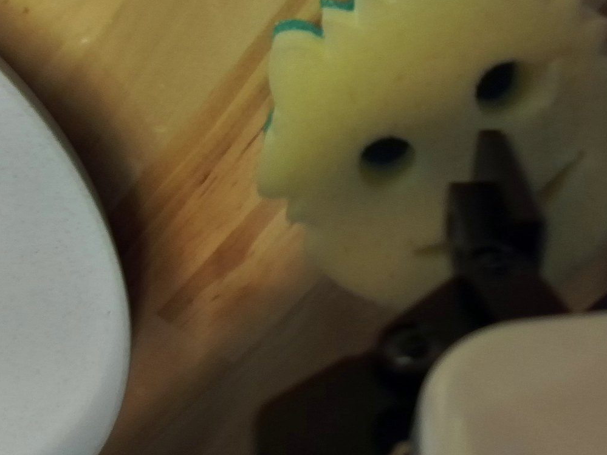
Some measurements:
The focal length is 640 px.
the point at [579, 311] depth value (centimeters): 23.3
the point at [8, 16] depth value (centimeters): 18.9
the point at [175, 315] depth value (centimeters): 24.1
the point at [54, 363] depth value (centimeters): 24.9
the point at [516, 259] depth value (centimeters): 10.9
